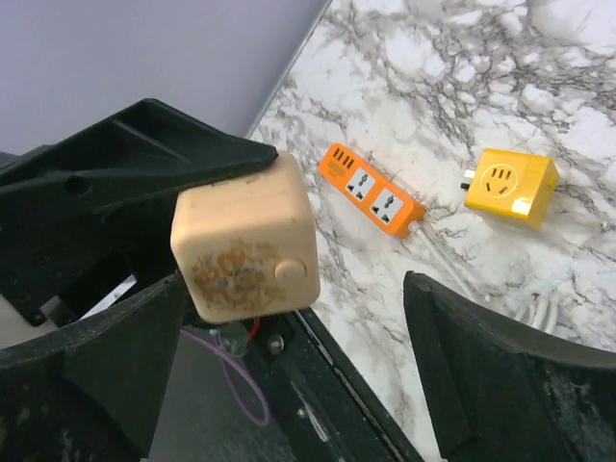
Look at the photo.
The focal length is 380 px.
which direction does the yellow cube adapter at (512, 185) need to be dragged to reach the beige cube plug adapter at (244, 230), right or left?
A. left
B. right
Answer: A
To get the beige cube plug adapter at (244, 230) over to the orange power strip, would it have to move closer to the camera or farther from the camera?
A. closer
B. farther
Answer: B
Pretend the robot grabs the orange power strip and brings it to the beige cube plug adapter at (244, 230). Does the gripper carry it left or right in the frame?
A. left
B. right
Answer: A
Would the yellow cube adapter at (512, 185) be narrow enough to fit between fingers spread 18cm apart?
A. Yes
B. No
Answer: A
Okay, so there's the yellow cube adapter at (512, 185). Is the beige cube plug adapter at (244, 230) farther from the camera than that, or closer?
A. closer
B. farther
Answer: A
